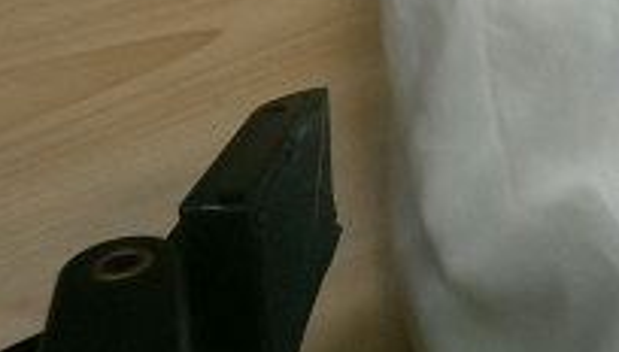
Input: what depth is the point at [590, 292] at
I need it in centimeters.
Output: 13.8 centimetres.
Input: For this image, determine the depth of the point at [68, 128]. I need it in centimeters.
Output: 16.8 centimetres.
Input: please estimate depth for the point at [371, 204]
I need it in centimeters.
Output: 15.2 centimetres.
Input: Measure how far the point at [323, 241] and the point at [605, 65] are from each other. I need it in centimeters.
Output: 10.0 centimetres.
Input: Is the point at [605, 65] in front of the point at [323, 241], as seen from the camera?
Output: No.
